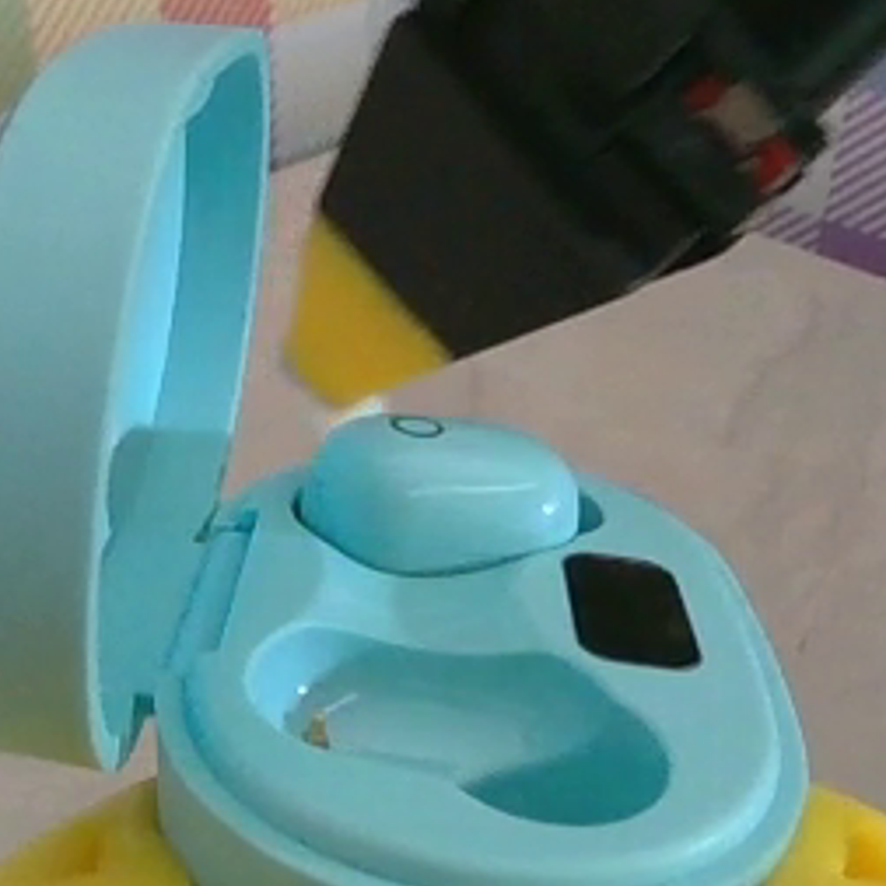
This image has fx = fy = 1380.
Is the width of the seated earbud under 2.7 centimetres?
Yes

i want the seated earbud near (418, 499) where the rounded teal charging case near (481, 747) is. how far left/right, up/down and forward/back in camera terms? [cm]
right 0.4, down 1.5, back 1.0

